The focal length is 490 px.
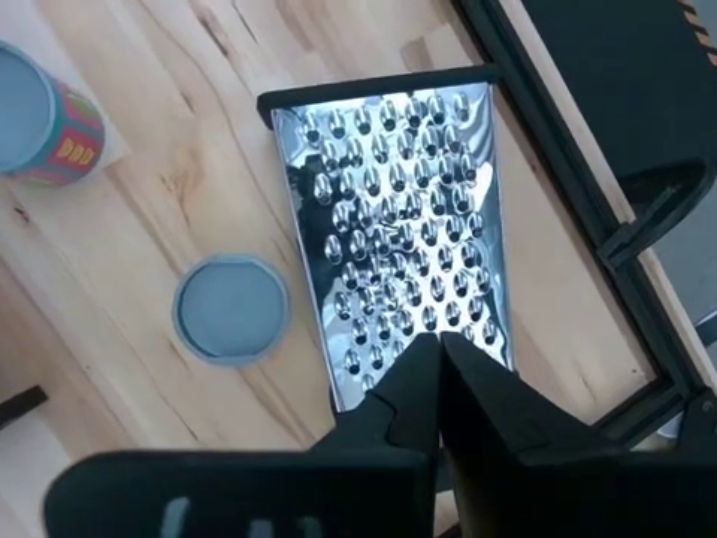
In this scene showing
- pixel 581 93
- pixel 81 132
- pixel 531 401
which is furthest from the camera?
pixel 581 93

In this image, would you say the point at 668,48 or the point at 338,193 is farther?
the point at 668,48

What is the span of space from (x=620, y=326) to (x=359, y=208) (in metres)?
0.224

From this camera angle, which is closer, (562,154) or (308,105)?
(308,105)

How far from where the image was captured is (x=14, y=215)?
30.7cm

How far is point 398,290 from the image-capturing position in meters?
0.264

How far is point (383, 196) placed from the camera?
0.256m

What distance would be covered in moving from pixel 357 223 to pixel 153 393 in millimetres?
176

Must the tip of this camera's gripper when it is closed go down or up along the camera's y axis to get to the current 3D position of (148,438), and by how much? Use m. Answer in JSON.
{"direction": "down", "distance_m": 0.088}

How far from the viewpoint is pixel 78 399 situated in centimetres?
31.3

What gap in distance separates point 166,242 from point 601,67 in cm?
126.4

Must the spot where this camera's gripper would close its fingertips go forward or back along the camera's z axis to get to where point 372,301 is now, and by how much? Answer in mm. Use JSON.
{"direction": "forward", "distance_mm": 155}

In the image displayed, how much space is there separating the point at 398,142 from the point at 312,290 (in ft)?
0.291

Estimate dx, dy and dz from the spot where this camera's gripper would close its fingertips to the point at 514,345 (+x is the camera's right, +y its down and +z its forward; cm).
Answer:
(9.2, 3.5, 22.9)

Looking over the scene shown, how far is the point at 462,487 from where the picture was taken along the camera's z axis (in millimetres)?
82

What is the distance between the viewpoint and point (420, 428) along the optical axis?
65 mm

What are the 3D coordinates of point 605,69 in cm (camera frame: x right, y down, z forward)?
(63.8, -51.4, 120.8)

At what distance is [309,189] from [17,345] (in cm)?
20.9

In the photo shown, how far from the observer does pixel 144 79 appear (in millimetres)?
311

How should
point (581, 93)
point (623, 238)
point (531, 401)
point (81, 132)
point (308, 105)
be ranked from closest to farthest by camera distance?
point (531, 401) → point (308, 105) → point (81, 132) → point (623, 238) → point (581, 93)

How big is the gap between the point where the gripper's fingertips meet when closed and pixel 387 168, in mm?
162

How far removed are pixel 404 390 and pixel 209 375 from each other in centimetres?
27.0

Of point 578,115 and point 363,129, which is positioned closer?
point 363,129

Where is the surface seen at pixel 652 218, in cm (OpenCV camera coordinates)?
(19.4, -3.3, 30.7)

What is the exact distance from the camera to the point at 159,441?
0.319 m

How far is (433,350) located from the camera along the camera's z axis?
0.094 metres

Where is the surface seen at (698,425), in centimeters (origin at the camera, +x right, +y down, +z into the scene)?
(24.4, 11.2, 32.9)
